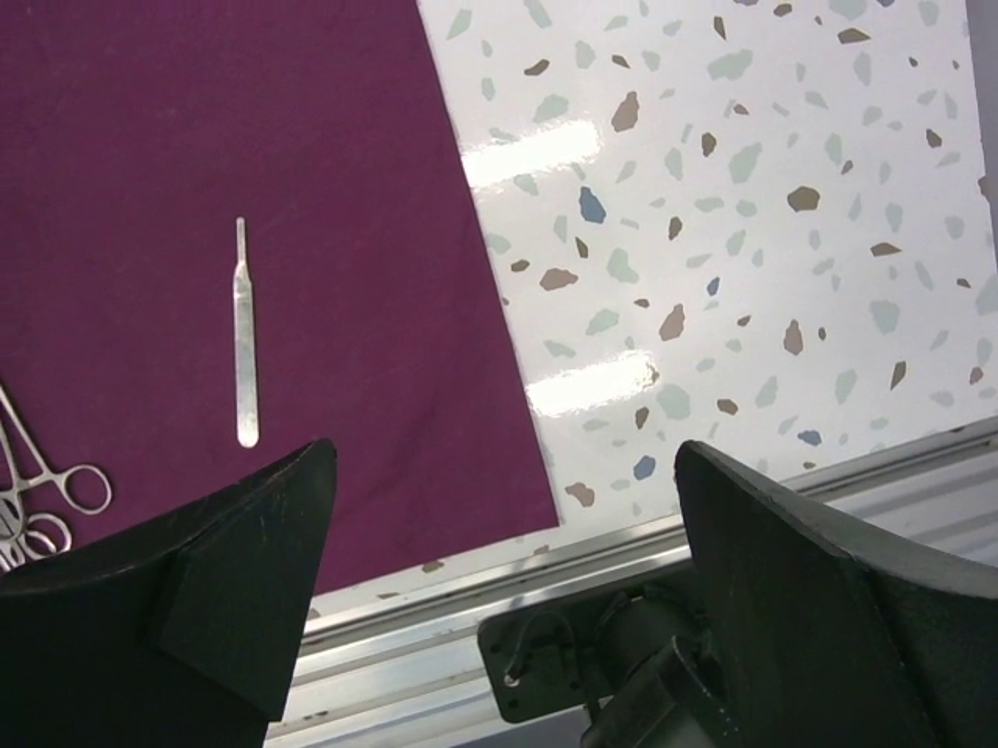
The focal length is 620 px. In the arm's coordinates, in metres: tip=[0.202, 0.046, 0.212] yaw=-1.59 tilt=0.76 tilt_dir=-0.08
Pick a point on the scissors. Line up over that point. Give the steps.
Scissors: pixel (25, 541)
Going straight down, the gripper lands at: (489, 372)
Gap right in the image ≈ -0.264 m
Gap up in the image ≈ -0.095 m
Image right, in the arm's axes = (cos(yaw), sin(yaw)) = (cos(-1.59), sin(-1.59)) = (-0.019, -1.000)
Image up, in the arm's axes = (-sin(yaw), cos(yaw)) = (1.000, -0.019)
Move = gap right · image right + gap up · image up = -0.264 · (-0.019, -1.000) + (-0.095) · (1.000, -0.019) = (-0.090, 0.266) m
Goal = tip + move = (0.202, 0.046) + (-0.090, 0.266) = (0.112, 0.312) m
Distance to move = √((-0.090)² + 0.266²) = 0.281 m
Lined up before moving (within 0.02 m)? 0.281 ≥ 0.02, so no
